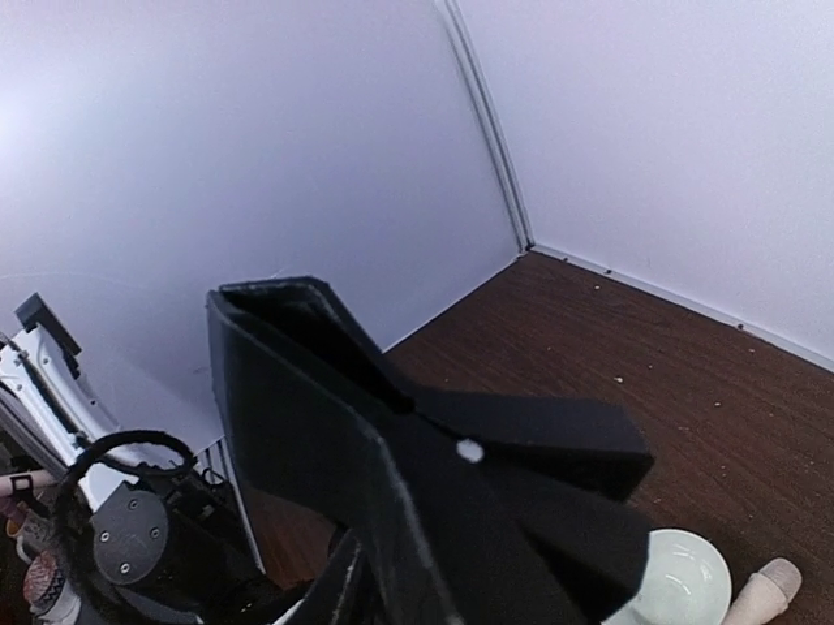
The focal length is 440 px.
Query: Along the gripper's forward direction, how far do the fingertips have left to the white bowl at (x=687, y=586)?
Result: About 10.9 cm.
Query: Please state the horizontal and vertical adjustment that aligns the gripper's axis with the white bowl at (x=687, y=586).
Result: Shift 23.7 cm to the right and 26.1 cm down.
